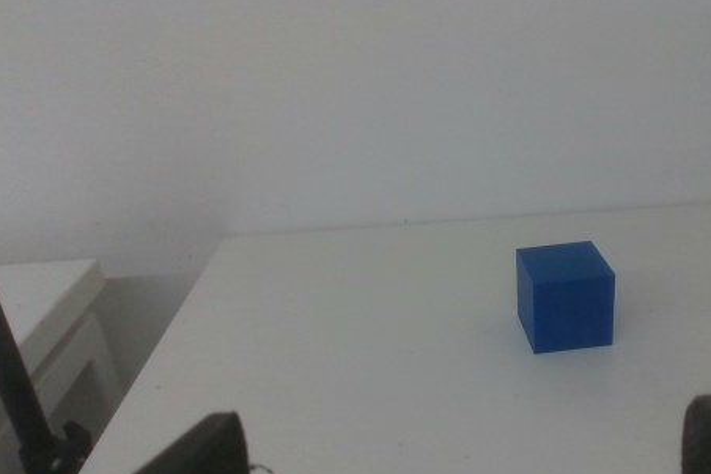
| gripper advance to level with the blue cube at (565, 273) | 11.7 in |
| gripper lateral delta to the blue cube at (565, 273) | right 2.6 in |
